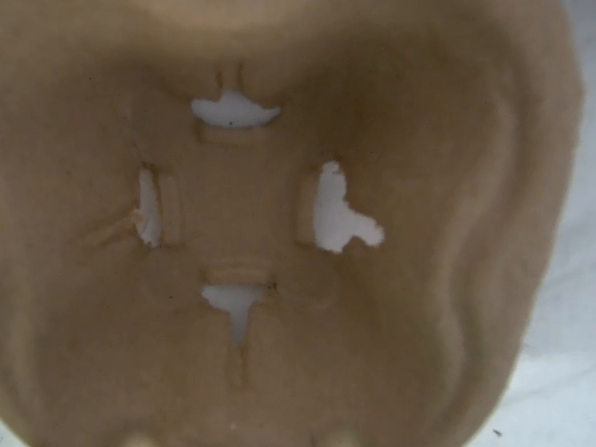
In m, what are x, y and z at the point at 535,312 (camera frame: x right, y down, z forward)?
(0.066, 0.024, 0.122)

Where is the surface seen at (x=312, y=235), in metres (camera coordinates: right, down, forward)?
(0.003, 0.003, 0.107)

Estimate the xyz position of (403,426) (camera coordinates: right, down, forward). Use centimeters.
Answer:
(2.0, 3.8, 7.9)

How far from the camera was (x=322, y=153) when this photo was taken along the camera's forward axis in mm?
100

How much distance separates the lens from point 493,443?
0.132 m

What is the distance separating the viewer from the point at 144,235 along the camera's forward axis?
0.098 m

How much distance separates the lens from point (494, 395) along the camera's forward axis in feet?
0.244

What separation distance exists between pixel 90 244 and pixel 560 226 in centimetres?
12.1

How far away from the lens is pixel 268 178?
10.2 cm

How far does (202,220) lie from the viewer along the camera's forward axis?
102mm

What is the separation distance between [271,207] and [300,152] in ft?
0.050

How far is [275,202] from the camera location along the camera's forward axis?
0.104 metres

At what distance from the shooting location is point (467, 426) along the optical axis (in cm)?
7.5

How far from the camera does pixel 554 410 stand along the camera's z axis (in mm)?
131

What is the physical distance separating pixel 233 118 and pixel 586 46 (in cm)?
8.5
